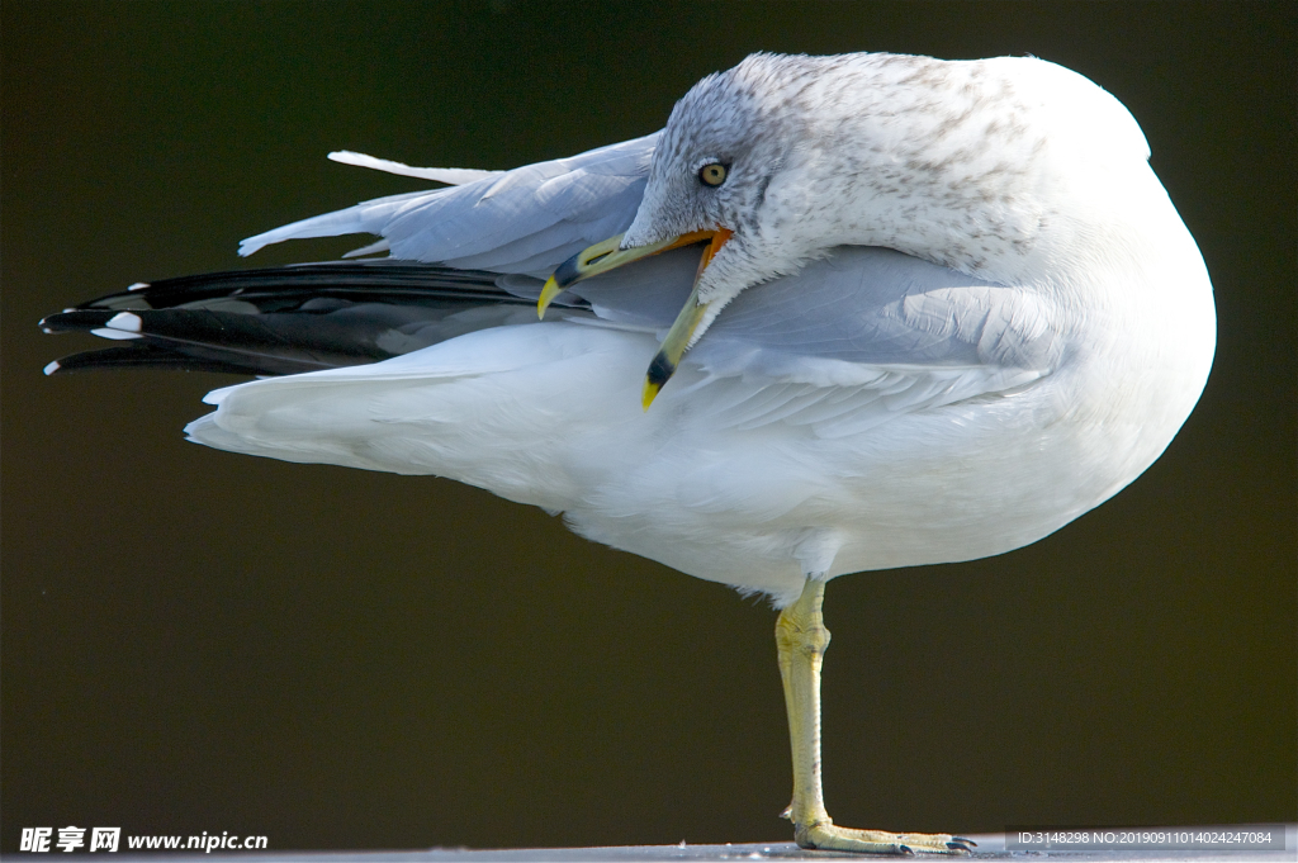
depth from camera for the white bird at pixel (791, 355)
~55.8 centimetres
